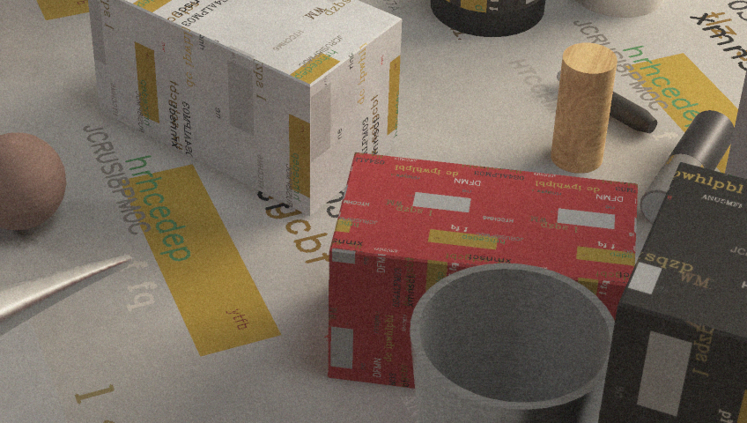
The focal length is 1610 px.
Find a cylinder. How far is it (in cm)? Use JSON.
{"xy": [583, 107], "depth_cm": 72.9}
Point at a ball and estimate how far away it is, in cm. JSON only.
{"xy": [28, 181], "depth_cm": 68.6}
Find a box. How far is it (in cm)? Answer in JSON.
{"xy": [255, 85], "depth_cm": 70.0}
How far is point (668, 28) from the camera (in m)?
0.851
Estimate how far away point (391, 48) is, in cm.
72.3
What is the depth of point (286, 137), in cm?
70.5
